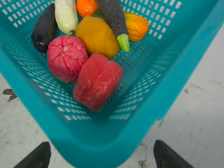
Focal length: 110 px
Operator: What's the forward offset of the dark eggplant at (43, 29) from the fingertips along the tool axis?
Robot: Approximately 17.8 cm.
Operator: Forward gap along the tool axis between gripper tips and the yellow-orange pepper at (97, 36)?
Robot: Estimated 13.4 cm.
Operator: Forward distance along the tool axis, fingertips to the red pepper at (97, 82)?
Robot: That'd be 6.8 cm.
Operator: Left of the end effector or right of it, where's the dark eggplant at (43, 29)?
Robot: Left, as far as I can tell.
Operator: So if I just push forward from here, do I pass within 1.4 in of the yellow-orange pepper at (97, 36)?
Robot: No
